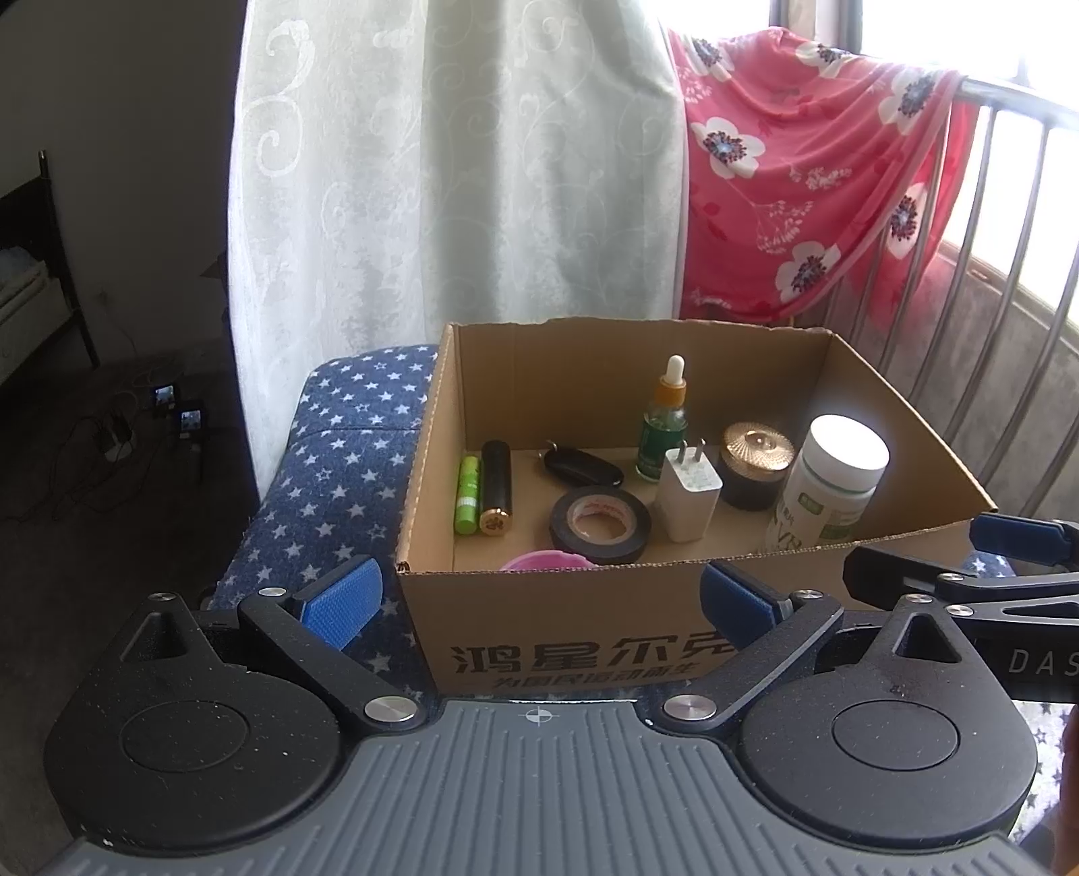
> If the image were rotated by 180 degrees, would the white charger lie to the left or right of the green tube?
left
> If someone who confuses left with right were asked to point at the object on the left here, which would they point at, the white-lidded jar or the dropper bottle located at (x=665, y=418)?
the white-lidded jar
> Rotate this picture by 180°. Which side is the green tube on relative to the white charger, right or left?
right
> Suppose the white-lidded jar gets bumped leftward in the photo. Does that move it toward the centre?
yes
